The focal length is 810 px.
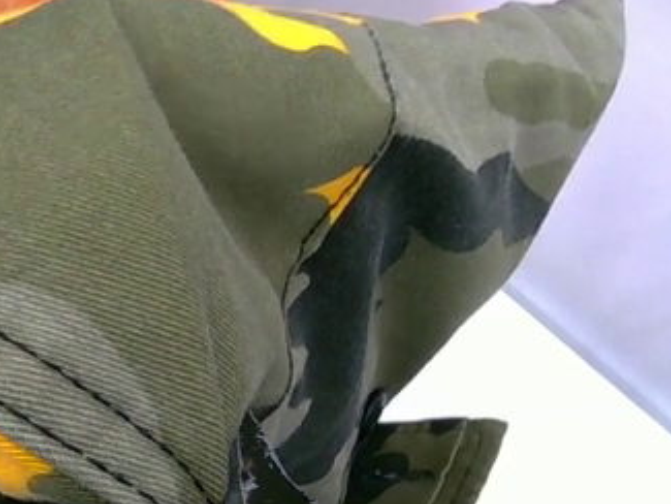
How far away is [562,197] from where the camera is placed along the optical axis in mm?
657

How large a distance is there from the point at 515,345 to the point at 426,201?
0.489m

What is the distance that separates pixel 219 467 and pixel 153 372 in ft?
0.049

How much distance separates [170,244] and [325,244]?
6.5 cm

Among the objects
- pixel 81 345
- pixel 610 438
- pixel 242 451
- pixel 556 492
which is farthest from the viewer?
pixel 610 438

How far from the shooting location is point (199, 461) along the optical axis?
3.70 inches

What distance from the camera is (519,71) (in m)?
0.202

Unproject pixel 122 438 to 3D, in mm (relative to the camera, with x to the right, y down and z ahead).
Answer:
(-24, 21, 87)

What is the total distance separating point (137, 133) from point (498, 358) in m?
0.560

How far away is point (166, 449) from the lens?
9.1cm

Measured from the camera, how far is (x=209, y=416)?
0.097 metres

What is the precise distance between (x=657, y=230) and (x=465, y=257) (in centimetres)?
46.2

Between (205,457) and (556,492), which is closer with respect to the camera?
(205,457)

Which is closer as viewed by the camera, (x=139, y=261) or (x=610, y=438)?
(x=139, y=261)

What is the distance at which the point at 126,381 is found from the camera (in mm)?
90

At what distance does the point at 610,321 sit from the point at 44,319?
0.640m

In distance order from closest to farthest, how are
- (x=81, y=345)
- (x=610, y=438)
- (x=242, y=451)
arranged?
1. (x=81, y=345)
2. (x=242, y=451)
3. (x=610, y=438)

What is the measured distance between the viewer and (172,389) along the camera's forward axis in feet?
0.307

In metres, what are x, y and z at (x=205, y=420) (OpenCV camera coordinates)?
(-0.016, 0.020, 0.096)

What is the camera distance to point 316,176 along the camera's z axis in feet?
0.485

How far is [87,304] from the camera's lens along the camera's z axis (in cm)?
9.0

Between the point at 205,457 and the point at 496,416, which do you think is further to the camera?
the point at 496,416

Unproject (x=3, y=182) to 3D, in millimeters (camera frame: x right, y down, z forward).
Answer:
(-39, -8, 91)
